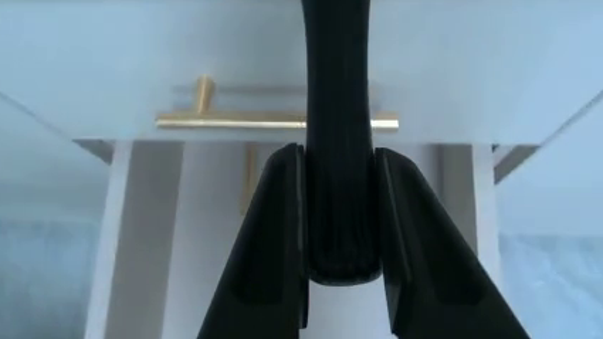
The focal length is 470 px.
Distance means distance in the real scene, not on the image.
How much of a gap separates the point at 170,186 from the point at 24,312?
65.3cm

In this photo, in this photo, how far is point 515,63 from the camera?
286 mm

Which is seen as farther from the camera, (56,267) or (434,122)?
(56,267)

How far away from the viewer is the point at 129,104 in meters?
0.338

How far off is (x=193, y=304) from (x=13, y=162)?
25.1 cm

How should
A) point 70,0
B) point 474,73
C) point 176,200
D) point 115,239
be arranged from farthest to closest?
point 176,200 > point 115,239 > point 474,73 > point 70,0

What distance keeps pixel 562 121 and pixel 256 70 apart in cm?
26.0

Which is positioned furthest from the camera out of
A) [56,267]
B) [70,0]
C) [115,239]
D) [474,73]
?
[56,267]

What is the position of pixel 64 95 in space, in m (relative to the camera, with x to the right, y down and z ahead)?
(-0.167, -0.052, 0.327)

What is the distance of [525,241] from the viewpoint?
89.1 centimetres

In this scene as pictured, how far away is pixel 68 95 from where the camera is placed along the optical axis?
0.326 metres

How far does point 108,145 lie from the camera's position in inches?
18.34

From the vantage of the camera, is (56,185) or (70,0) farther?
(56,185)

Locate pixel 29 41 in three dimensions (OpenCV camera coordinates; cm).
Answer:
(-15.2, -7.1, 25.9)

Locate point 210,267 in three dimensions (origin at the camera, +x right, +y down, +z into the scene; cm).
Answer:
(-11.1, 12.0, 56.5)

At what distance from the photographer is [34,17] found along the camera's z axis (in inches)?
9.30

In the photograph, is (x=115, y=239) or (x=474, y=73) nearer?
(x=474, y=73)

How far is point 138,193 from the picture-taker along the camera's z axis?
1.557 feet

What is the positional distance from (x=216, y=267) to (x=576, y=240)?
71.1 centimetres

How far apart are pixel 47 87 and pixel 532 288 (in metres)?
0.871

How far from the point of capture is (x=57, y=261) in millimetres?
994

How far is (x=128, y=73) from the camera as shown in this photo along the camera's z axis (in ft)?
0.962

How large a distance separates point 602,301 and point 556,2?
2.728 feet
